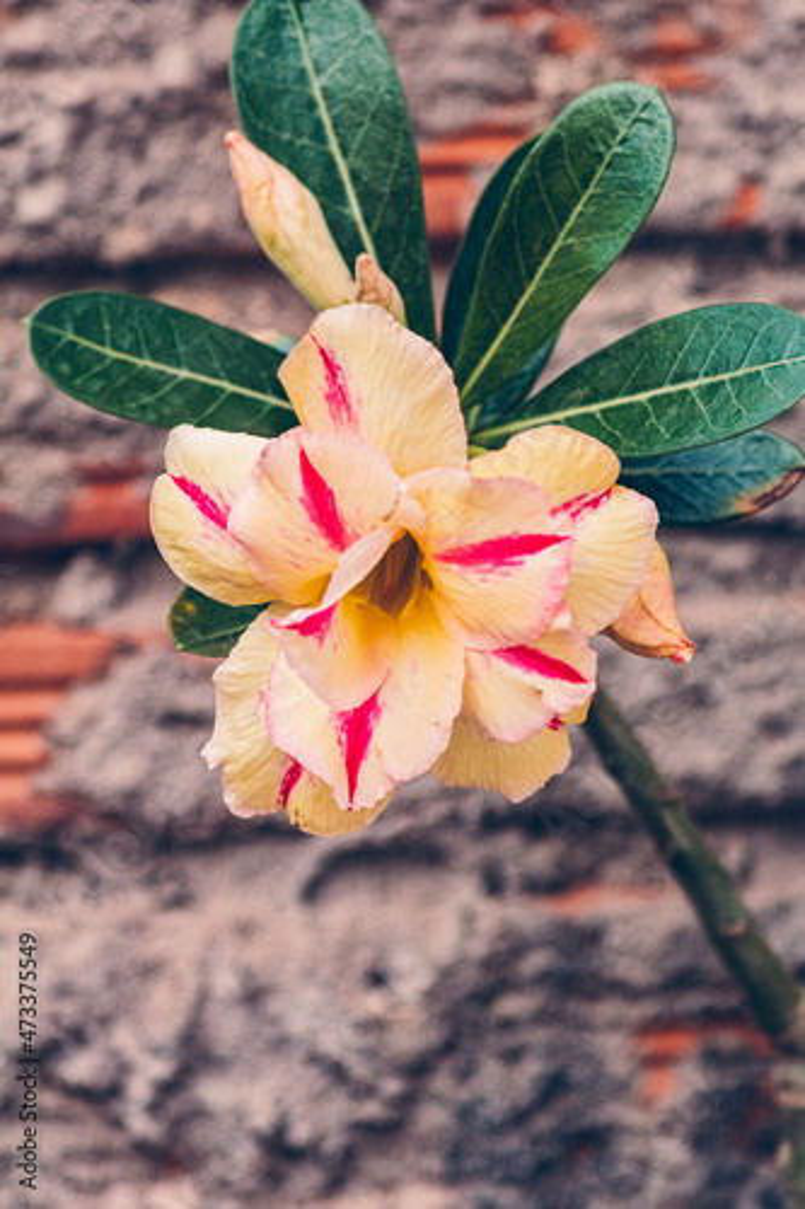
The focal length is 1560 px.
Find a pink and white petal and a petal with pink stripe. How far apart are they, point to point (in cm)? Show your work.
Pink and white petal: at (378, 719), depth ~ 21.7 cm
Petal with pink stripe: at (259, 755), depth ~ 22.3 cm
Offset across the image ~ 1.8 cm
Depth offset = 22.3 - 21.7 = 0.6 cm
Total distance = sqrt(offset across the image**2 + depth offset**2) = sqrt(1.8**2 + 0.6**2) = 1.9 cm
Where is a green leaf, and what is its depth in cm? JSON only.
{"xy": [564, 228], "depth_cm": 24.5}
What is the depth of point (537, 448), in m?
0.21
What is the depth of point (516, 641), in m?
0.21
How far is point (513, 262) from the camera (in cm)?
25.2
